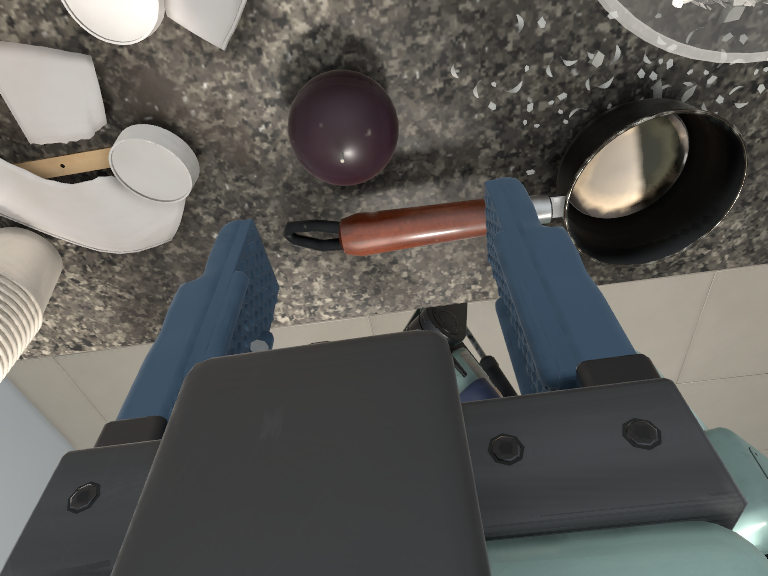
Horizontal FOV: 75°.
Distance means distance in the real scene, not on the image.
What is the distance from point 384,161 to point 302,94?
0.044 meters

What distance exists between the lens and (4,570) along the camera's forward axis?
6.6 cm

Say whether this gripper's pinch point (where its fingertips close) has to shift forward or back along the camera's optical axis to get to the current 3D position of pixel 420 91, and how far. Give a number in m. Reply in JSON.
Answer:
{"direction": "forward", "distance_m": 0.079}

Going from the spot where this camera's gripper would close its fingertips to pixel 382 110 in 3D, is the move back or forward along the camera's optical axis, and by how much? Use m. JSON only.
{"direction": "forward", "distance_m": 0.050}

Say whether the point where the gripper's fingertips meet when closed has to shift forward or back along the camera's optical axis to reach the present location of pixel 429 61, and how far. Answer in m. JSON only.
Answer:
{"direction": "forward", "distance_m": 0.071}

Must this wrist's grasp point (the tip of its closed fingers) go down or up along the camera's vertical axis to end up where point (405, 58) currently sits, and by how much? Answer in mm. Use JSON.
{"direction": "up", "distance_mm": 89}

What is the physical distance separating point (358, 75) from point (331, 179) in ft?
0.146

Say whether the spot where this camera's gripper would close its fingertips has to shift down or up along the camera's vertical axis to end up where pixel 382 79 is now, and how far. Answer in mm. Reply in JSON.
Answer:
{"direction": "up", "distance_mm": 82}

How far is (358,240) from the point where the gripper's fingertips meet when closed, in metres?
0.081

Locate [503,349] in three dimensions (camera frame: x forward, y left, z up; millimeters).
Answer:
(1441, -347, -179)

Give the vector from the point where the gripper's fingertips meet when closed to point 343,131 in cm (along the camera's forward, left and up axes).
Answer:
(4.4, 1.3, 4.7)

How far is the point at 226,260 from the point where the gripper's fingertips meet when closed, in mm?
46

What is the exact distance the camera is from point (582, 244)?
0.852 feet

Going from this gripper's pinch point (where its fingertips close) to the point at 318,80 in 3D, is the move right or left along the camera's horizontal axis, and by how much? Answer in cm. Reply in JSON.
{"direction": "left", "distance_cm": 2.4}

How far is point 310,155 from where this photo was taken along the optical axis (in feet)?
0.689

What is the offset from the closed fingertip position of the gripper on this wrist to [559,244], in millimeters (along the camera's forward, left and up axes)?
(-42, -44, -6)

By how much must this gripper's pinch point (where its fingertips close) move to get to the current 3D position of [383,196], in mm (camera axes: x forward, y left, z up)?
(114, -3, 34)

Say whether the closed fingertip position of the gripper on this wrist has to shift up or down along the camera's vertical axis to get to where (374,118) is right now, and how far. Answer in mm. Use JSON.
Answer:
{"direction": "up", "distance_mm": 54}

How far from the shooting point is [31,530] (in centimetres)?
7.0

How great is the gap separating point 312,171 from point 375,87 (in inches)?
1.75
